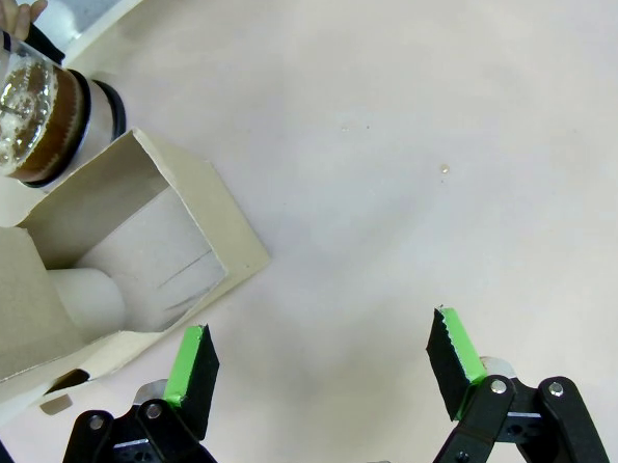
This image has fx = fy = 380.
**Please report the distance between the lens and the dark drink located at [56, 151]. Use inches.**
about 8.3 inches

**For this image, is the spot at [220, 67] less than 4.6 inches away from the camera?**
no

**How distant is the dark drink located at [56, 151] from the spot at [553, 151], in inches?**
about 13.5 inches

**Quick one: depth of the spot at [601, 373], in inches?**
about 8.2 inches

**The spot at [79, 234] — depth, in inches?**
about 9.0 inches

